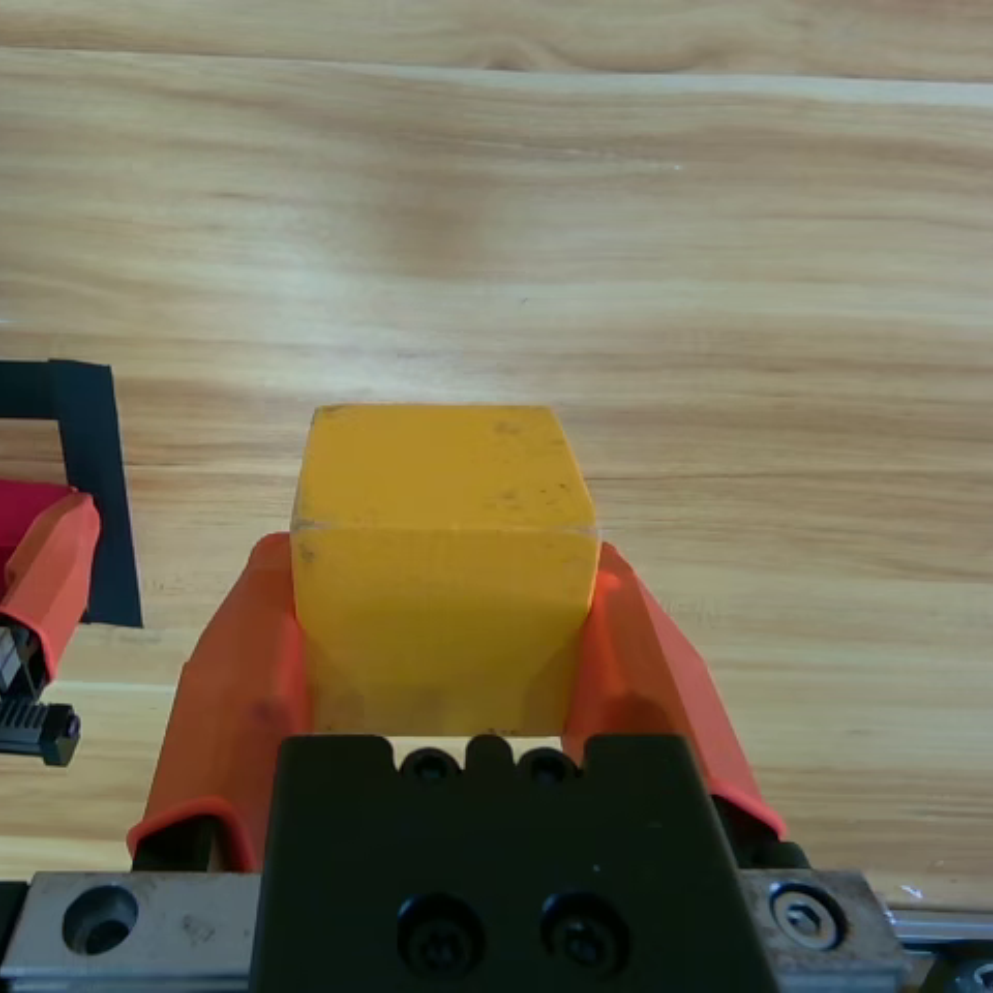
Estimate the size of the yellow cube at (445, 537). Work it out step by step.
Physical size ≈ 5.4 cm
Opposite edges: (445, 406), (445, 733)
Apparent size = 733 - 406 = 327 px
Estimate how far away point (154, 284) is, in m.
0.24
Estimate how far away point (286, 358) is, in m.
0.26
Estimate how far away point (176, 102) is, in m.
0.22
